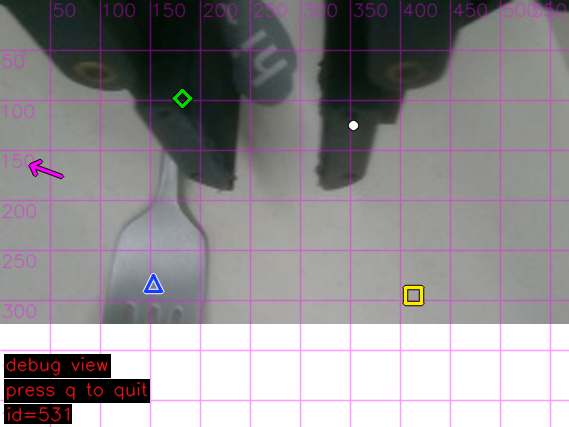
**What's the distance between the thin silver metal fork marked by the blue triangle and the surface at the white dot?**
7.7 cm

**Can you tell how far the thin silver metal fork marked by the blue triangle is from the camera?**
12.8 cm

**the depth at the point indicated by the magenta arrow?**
12.3 cm

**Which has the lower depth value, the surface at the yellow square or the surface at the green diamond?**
The surface at the green diamond

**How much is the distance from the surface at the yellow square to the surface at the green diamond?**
9.2 cm

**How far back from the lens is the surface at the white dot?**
7.9 cm

